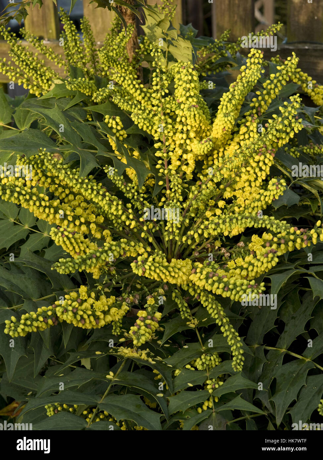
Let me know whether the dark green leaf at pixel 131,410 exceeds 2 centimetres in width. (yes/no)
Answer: Yes.
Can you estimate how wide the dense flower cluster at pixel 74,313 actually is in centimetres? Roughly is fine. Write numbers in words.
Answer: Four centimetres.
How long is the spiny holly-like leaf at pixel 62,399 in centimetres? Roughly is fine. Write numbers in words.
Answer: Ten centimetres.
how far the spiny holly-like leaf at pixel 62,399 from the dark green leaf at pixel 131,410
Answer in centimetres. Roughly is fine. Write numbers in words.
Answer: Nine centimetres.
